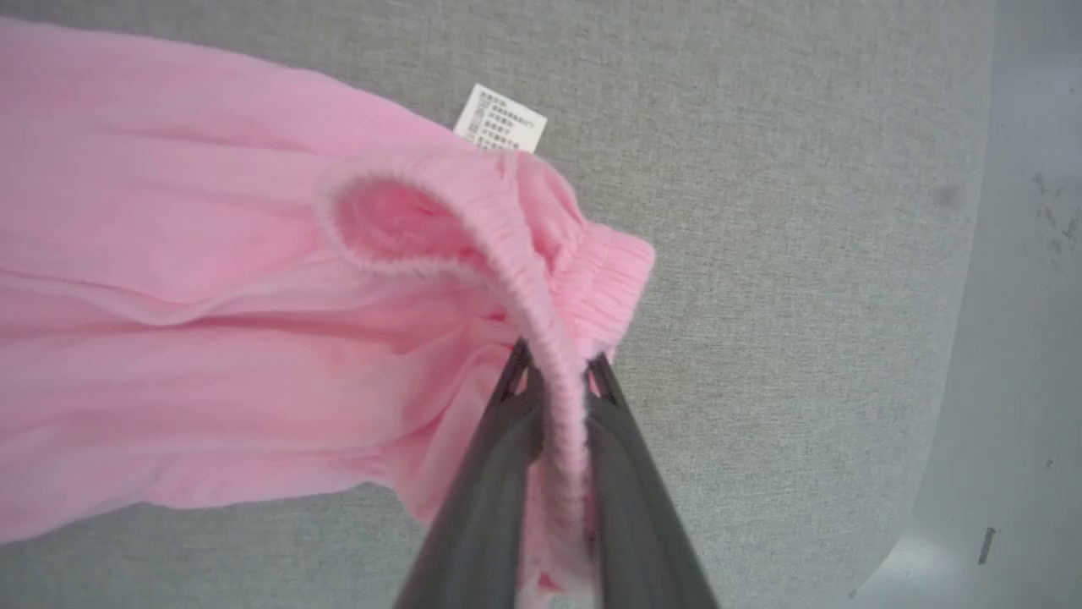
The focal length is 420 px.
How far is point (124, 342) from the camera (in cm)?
11.6
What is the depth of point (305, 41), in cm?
12.6
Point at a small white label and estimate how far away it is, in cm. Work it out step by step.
Pixel: (500, 120)
Opposite edges: (463, 107), (537, 144)
Size in pixels = √((537 − 463)² + (144 − 107)²) = 83 px
Real size ≈ 2.7 cm
Depth = focal length × real size ÷ size in pixels = 420 × 2.7 ÷ 83 = 13.7 cm
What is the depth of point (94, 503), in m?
0.126
